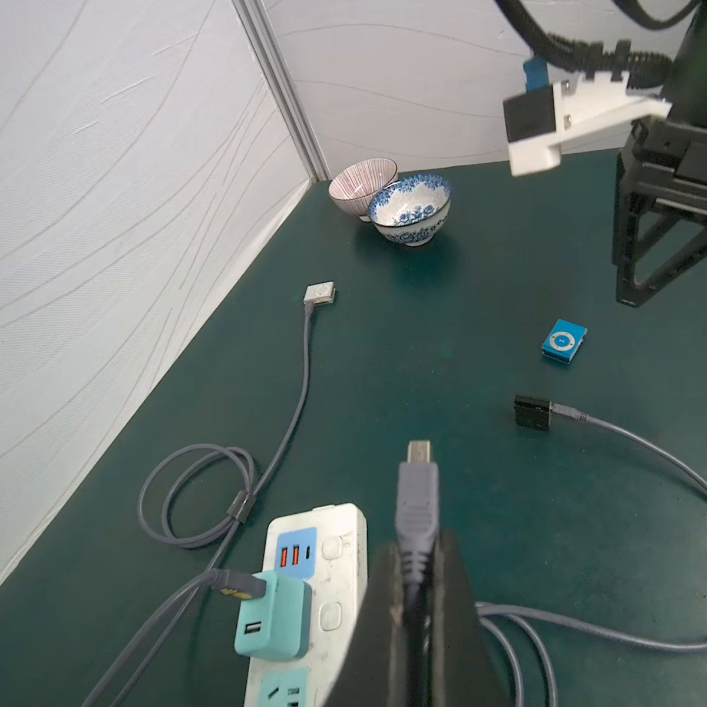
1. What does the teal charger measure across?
approximately 4.6 cm
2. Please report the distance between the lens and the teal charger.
approximately 23.7 cm
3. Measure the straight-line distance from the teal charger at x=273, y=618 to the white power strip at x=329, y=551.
approximately 6.7 cm
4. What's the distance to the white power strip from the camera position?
approximately 29.9 cm
